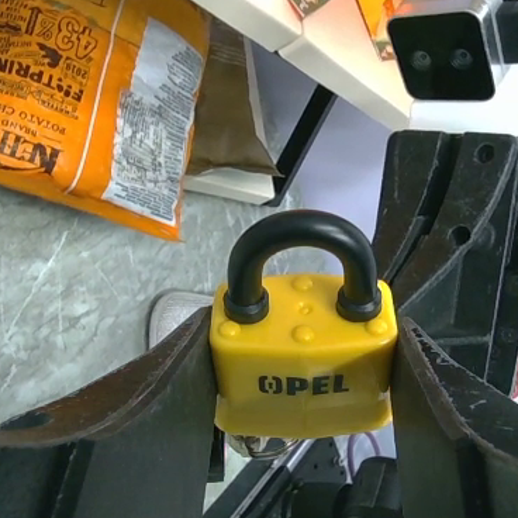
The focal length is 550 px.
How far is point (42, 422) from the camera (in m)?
0.07
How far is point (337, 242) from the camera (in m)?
0.11
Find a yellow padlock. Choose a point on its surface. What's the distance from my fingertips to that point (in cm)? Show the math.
Where the fingertips would meet: at (312, 326), depth ≈ 14.9 cm
Yellow padlock: at (303, 342), depth ≈ 12.4 cm
Ahead = object depth − fingertip depth = 12.4 − 14.9 = -2.5 cm
Right of the fingertips ≈ -0.1 cm
Down from the fingertips ≈ 0.1 cm
Straight-line distance = √(ahead² + right² + down²) = √((-2.5)² + (-0.1)² + 0.1²) = 2.5 cm
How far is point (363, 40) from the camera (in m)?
0.38
